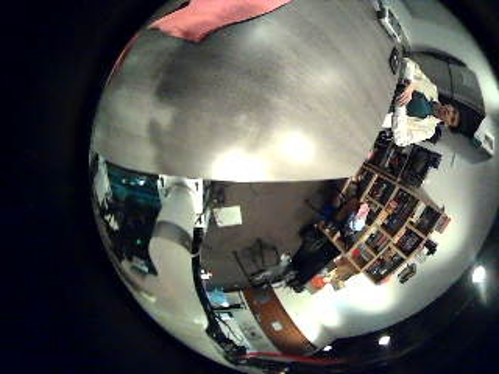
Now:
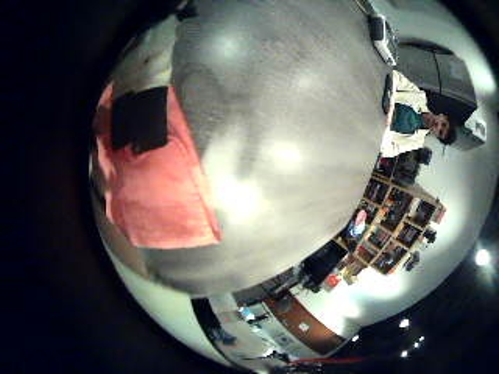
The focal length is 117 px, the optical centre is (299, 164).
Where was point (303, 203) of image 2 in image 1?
[321, 66]
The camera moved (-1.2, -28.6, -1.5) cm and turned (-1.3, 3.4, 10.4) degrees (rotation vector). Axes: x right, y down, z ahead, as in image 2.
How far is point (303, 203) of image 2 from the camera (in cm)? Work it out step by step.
In image 1: (321, 66)
Lens distortion: too large to triangulate
Estimated depth: about 20.8 cm
